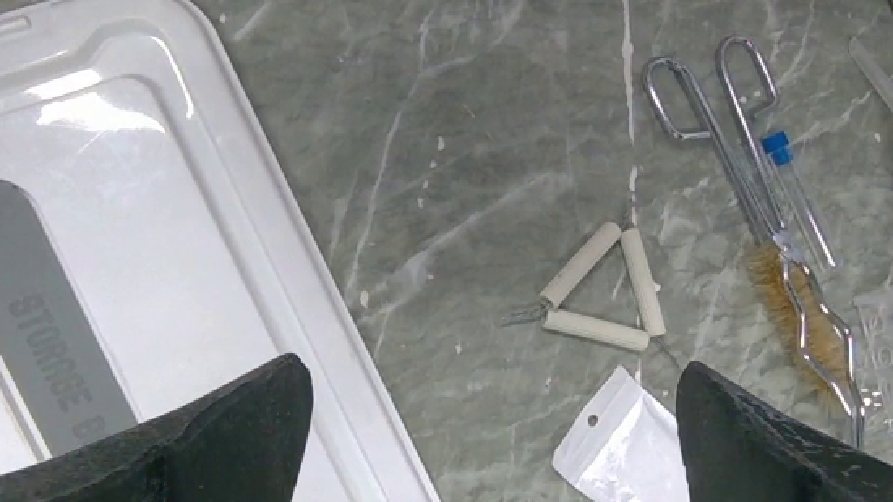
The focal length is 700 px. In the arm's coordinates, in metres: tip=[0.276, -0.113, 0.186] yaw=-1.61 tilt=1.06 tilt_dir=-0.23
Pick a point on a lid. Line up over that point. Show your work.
Lid: at (70, 227)
Spot straight below the gripper: (386, 378)
Offset right in the picture ≈ -0.127 m
Offset up in the picture ≈ 0.058 m
Picture right, in the arm's axes = (cos(yaw), sin(yaw)) = (cos(-1.61), sin(-1.61)) = (-0.039, -0.999)
Picture up, in the arm's axes = (-sin(yaw), cos(yaw)) = (0.999, -0.039)
Move = offset right × picture right + offset up × picture up = -0.127 × (-0.039, -0.999) + 0.058 × (0.999, -0.039) = (0.063, 0.125) m
Goal = tip + move = (0.276, -0.113) + (0.063, 0.125) = (0.339, 0.012) m
Distance to move = √(0.063² + 0.125²) = 0.140 m
Lined up before moving (within 0.02 m)? 0.140 ≥ 0.02, so no
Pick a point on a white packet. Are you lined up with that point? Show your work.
White packet: at (619, 462)
Spot straight below the gripper: (386, 378)
Offset right in the picture ≈ 0.115 m
Offset up in the picture ≈ -0.040 m
Picture right, in the arm's axes = (cos(yaw), sin(yaw)) = (cos(-1.61), sin(-1.61)) = (-0.039, -0.999)
Picture up, in the arm's axes = (-sin(yaw), cos(yaw)) = (0.999, -0.039)
Move = offset right × picture right + offset up × picture up = 0.115 × (-0.039, -0.999) + (-0.040) × (0.999, -0.039) = (-0.044, -0.113) m
Goal = tip + move = (0.276, -0.113) + (-0.044, -0.113) = (0.232, -0.226) m
Distance to move = √((-0.044)² + (-0.113)²) = 0.121 m
Lined up (within 0.02 m)? 0.121 ≥ 0.02, so no
